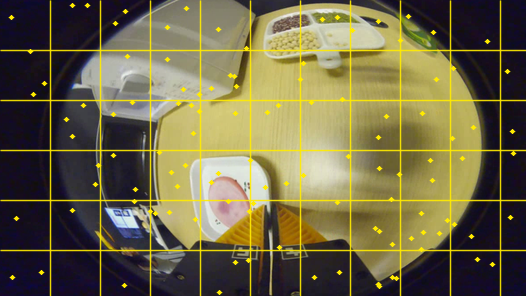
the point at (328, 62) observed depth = 10 cm
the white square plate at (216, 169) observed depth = 19 cm
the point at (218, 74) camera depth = 14 cm
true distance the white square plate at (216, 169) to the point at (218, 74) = 14 cm
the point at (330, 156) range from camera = 12 cm
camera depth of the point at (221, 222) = 18 cm
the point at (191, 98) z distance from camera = 18 cm
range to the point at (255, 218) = 11 cm
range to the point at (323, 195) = 12 cm
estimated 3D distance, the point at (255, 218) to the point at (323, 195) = 7 cm
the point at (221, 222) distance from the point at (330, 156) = 18 cm
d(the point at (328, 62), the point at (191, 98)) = 18 cm
